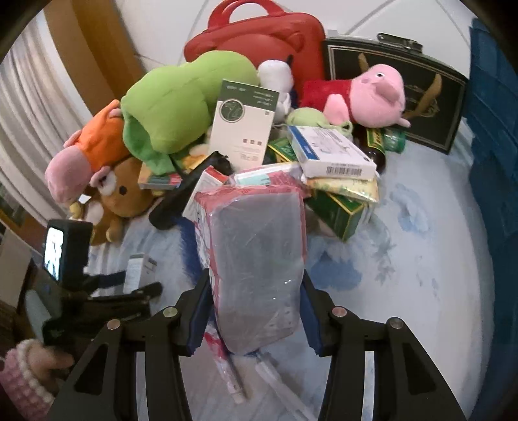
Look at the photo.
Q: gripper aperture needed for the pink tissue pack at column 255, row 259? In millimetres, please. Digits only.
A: 50
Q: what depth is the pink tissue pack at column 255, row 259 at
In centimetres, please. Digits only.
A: 9.4
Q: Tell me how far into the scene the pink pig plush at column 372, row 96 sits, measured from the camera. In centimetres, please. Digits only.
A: 19.3
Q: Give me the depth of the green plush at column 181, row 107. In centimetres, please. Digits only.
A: 20.7
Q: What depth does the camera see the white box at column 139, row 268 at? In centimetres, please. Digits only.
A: 22.1
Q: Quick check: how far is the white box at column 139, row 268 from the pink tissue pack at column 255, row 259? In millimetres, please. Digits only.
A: 201
